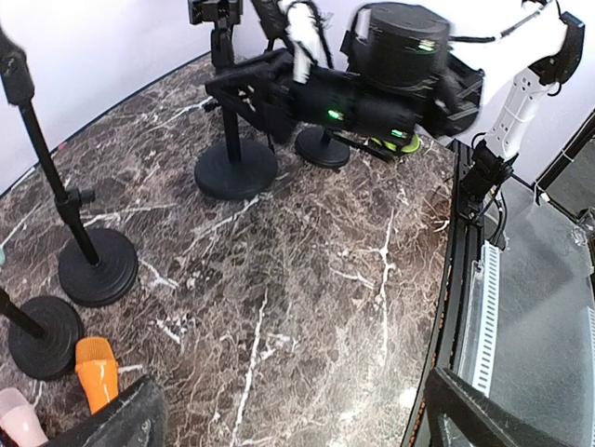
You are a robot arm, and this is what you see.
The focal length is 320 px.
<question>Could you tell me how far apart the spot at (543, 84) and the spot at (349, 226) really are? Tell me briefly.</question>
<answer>Approximately 0.383m.</answer>
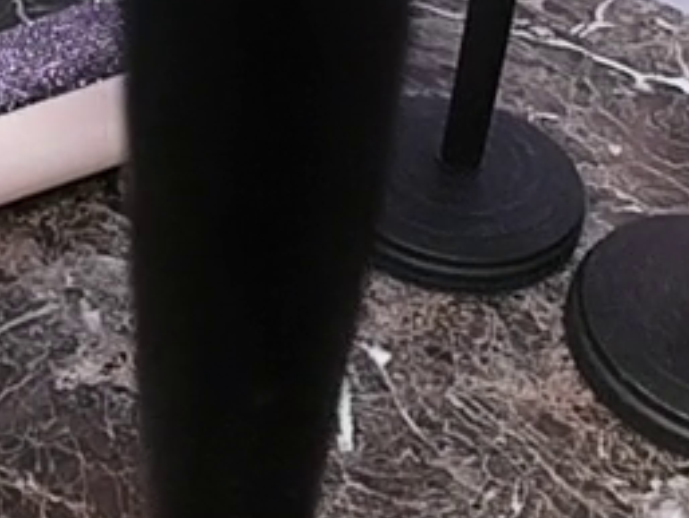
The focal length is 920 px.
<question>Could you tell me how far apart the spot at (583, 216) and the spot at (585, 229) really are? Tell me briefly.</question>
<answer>Approximately 0.015m.</answer>
